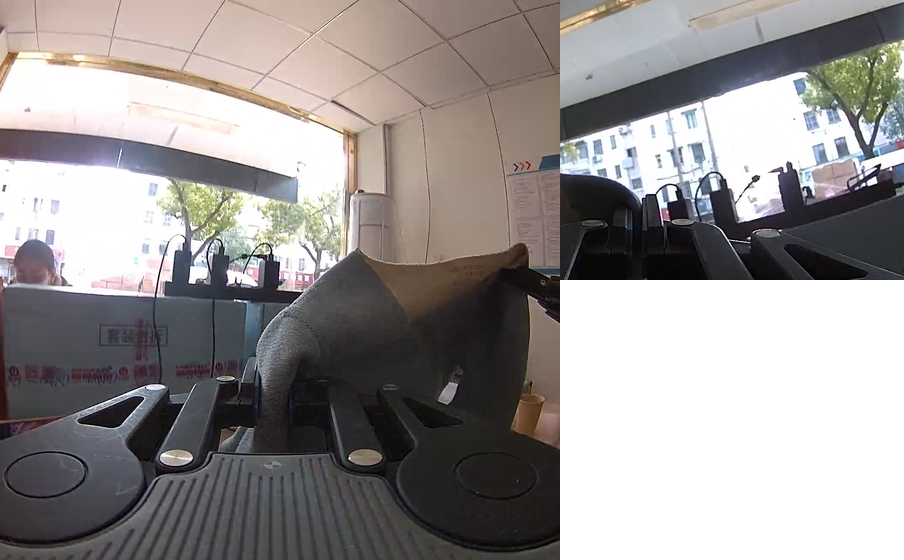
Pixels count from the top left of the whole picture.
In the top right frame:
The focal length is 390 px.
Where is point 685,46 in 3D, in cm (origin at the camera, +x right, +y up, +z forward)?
(-43.6, 89.4, 368.4)

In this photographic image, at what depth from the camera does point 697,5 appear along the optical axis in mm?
3075

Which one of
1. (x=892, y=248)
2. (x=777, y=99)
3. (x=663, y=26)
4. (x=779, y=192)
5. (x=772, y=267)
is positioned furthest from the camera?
(x=777, y=99)

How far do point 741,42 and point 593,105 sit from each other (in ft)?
5.730

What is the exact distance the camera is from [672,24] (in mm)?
3247

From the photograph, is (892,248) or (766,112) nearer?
(892,248)

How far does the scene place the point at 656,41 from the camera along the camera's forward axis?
345.0 cm

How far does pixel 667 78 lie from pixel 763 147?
1252 mm

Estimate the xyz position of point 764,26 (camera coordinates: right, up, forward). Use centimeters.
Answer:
(34.4, 109.3, 372.7)

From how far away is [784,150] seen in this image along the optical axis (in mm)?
3948

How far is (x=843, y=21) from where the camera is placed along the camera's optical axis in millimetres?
3947

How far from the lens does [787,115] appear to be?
13.033 feet

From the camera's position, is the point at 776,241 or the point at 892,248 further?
the point at 892,248

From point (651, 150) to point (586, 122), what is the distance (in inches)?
31.57

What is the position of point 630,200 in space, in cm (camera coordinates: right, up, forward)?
(-3.1, -1.9, 11.7)

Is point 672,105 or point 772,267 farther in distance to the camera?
point 672,105

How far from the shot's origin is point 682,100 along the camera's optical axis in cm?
403.1

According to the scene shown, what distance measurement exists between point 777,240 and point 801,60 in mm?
4010

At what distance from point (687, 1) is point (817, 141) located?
74.42 inches

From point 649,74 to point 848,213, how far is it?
3.671m

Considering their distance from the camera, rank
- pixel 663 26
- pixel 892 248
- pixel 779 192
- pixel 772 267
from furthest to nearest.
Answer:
pixel 663 26 → pixel 779 192 → pixel 892 248 → pixel 772 267

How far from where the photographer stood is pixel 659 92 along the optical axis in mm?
4068

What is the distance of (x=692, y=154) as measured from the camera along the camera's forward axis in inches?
158.05
